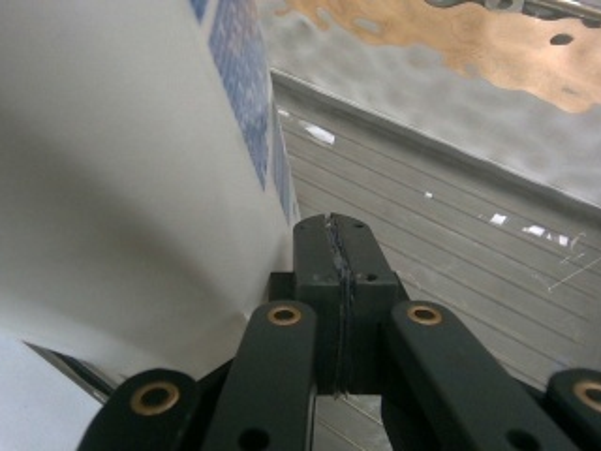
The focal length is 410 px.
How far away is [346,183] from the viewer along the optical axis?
0.182 metres

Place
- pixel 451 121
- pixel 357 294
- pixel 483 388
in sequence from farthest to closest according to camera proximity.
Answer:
pixel 451 121 > pixel 357 294 > pixel 483 388

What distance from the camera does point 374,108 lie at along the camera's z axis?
0.196 meters

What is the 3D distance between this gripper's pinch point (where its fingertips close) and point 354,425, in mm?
64

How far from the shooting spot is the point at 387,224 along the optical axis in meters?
0.173

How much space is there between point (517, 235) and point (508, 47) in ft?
0.240

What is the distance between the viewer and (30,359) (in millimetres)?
153

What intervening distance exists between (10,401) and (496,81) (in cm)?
21.5

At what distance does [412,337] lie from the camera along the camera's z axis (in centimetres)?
6.5

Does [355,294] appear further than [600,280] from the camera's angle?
No

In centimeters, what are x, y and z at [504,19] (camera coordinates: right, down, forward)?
(6.6, -6.7, 13.3)

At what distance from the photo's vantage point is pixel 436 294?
0.158 metres

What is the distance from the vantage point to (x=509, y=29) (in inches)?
5.29

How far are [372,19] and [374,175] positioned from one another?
6.3 cm

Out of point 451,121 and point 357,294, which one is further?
point 451,121

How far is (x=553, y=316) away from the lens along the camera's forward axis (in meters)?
0.153

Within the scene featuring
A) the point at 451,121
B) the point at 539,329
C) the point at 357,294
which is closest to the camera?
the point at 357,294

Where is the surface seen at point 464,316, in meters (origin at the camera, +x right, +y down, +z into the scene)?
(0.062, 0.034, 0.154)

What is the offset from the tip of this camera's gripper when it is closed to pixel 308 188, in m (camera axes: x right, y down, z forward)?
(-0.003, -0.023, 0.069)

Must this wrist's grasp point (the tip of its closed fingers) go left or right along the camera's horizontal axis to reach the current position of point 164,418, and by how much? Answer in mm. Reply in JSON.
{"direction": "left", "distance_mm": 24}

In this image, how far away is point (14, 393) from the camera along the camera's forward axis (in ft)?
0.485

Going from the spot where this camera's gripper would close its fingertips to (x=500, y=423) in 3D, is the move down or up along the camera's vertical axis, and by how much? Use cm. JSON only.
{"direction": "down", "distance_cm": 1.7}

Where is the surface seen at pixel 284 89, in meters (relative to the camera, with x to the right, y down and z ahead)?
(-0.008, -0.069, 0.207)

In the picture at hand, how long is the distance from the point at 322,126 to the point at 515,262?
103 millimetres

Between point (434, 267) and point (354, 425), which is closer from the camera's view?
point (354, 425)

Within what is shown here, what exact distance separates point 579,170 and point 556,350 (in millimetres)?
71

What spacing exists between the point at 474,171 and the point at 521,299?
0.058 metres
